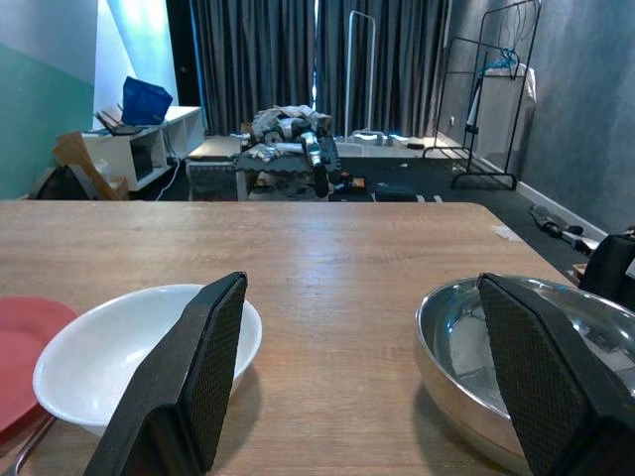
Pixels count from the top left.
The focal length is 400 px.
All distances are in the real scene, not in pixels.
If I drew a straight line from the spot at [119, 313] to the spot at [451, 309], how long would it be? Roughly is fine.
The real-world distance between the spot at [119, 313] and the spot at [451, 309] is approximately 0.28 m.
From the camera, how far is the spot at [109, 246]? Roughly is fine.
From where the picture was taken, the spot at [109, 246] is about 0.55 m away.
Compare the depth of the spot at [468, 367] and the spot at [119, 313]. Which is farther?
In this photo, of the spot at [468, 367] and the spot at [119, 313], the more distant one is the spot at [119, 313].
Looking at this photo, what's the depth of the spot at [127, 268]? Roughly is fine.
The range from the camera to the spot at [127, 268] is 0.50 m.
